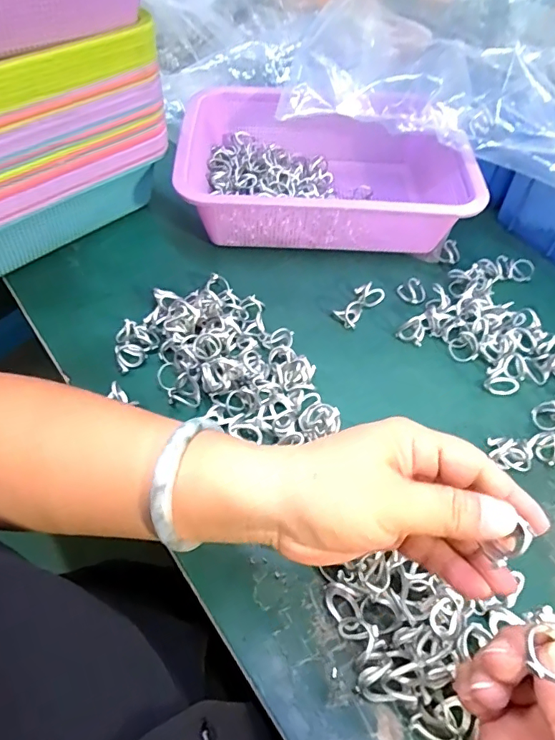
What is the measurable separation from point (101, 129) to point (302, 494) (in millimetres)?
381

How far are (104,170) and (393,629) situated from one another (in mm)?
441

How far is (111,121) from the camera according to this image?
0.430 meters

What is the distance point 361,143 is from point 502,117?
169 millimetres

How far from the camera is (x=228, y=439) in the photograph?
0.801ft

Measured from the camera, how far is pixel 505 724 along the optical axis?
21.7cm

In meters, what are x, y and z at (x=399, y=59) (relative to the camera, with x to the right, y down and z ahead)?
(0.150, -0.380, 0.595)

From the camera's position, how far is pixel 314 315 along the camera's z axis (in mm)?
470

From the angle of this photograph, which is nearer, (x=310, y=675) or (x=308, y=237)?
(x=310, y=675)

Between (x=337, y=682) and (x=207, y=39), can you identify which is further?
(x=207, y=39)

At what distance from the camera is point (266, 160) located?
0.561 meters

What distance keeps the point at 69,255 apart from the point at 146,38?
21.0cm

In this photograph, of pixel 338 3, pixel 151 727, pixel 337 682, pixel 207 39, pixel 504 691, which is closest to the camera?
pixel 151 727

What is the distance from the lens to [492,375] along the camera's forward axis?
424mm

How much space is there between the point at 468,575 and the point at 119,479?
0.569 ft

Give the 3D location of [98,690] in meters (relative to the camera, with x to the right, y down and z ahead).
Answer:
(-0.065, 0.115, 0.175)

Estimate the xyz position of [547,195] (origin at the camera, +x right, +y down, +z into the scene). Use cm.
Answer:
(28.9, -18.7, 51.8)

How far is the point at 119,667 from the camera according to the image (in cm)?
18.8

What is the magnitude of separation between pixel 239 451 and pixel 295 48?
1.762 ft

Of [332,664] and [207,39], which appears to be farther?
[207,39]

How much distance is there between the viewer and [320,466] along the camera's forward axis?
21.5cm

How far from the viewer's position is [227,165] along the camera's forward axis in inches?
22.09

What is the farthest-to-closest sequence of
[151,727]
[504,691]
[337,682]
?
[337,682]
[504,691]
[151,727]
